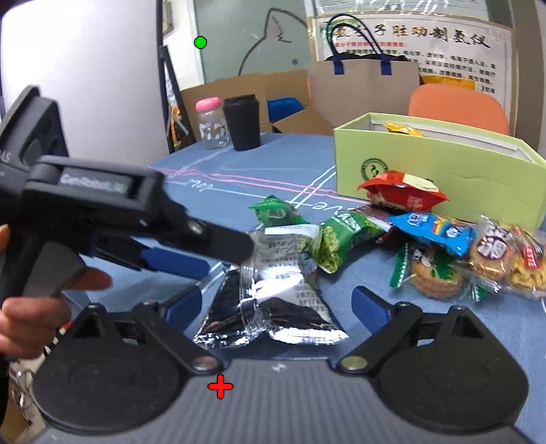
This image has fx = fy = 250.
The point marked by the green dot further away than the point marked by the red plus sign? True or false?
true
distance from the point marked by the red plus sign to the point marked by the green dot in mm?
1897 millimetres
